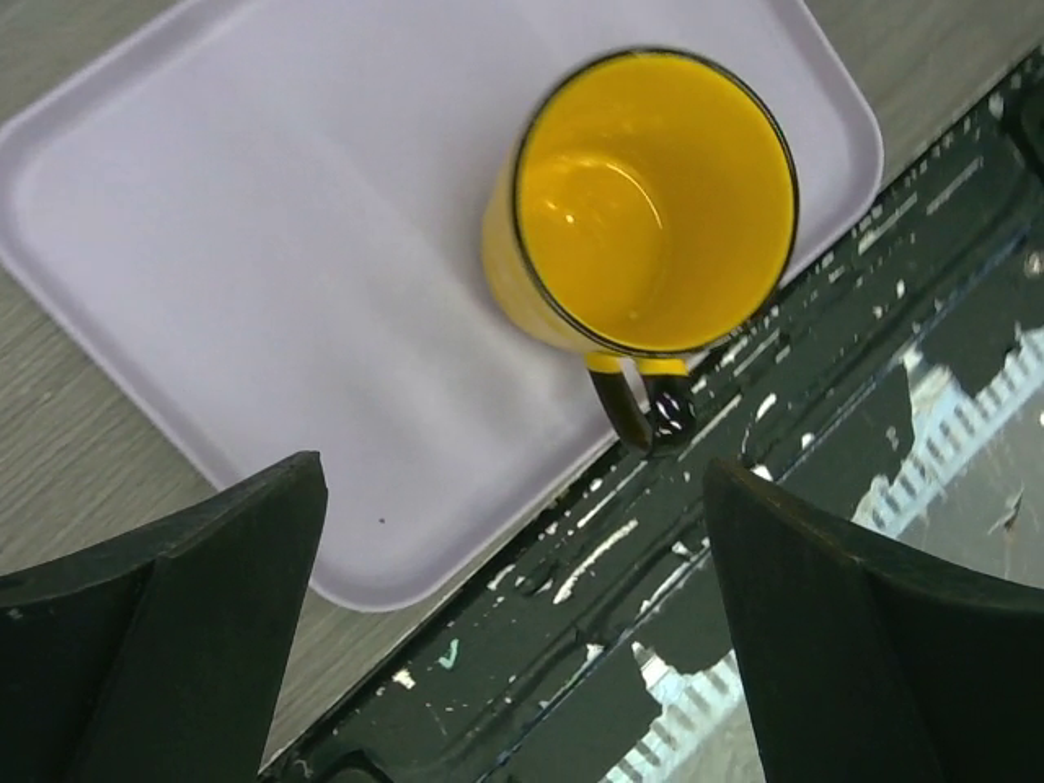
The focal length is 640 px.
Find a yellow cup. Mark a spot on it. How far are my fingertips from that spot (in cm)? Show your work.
Where the fingertips would meet: at (512, 467), depth: about 14.9 cm
Yellow cup: at (640, 227), depth: about 26.0 cm
Forward = object depth - fingertip depth = 26.0 - 14.9 = 11.1 cm
Right of the fingertips: about 5.0 cm
Down from the fingertips: about -8.5 cm
Straight-line distance = sqrt(forward^2 + right^2 + down^2) = sqrt(11.1^2 + 5.0^2 + (-8.5)^2) = 14.8 cm
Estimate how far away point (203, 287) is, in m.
0.236
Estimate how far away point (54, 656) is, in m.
0.062
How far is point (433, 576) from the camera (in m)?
0.257
